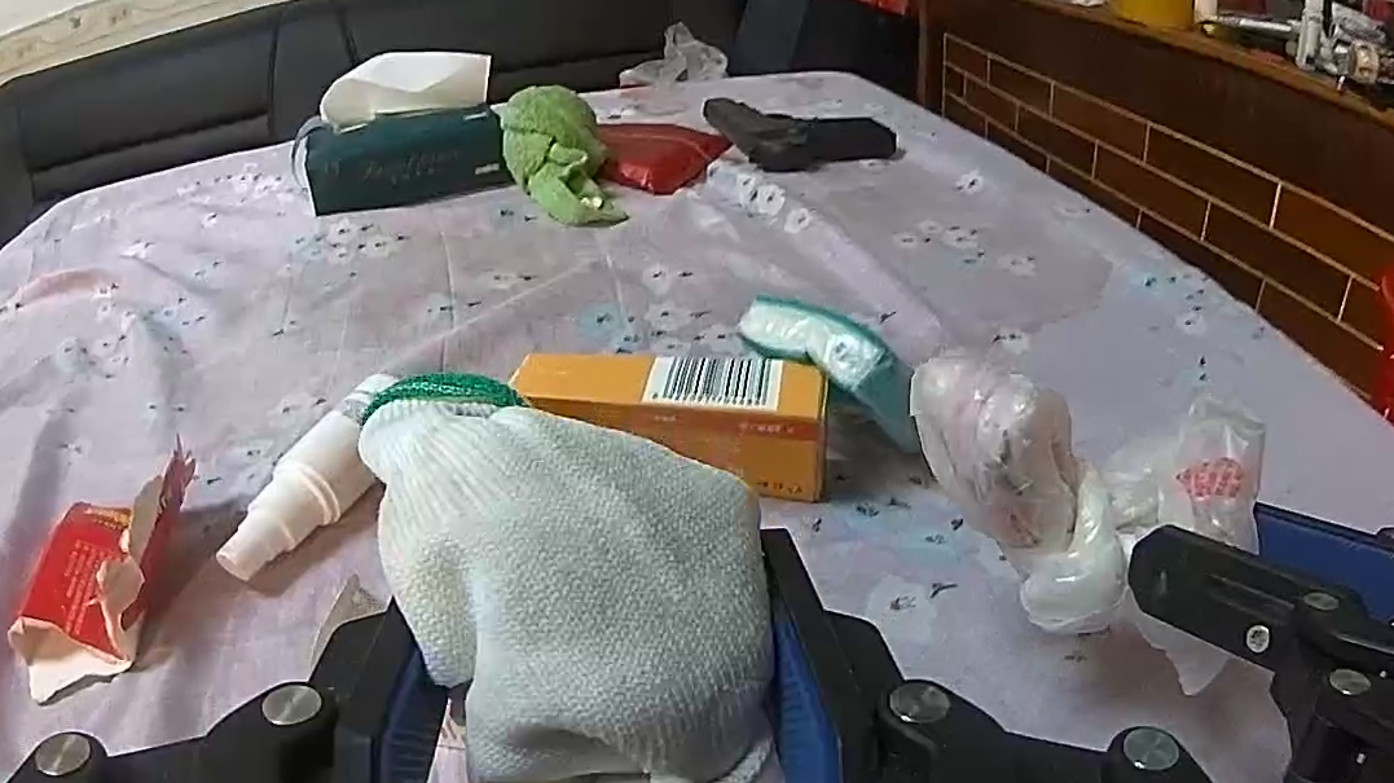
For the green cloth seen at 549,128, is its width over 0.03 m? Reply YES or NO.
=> YES.
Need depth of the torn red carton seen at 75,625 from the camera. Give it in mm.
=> Approximately 206 mm.
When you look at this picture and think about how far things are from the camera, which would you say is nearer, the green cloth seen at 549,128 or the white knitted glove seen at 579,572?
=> The white knitted glove, I think.
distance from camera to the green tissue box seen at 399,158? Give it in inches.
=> I'd estimate 21.0 in.
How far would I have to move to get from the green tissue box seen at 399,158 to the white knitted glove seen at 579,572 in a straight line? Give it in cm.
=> approx 49.4 cm
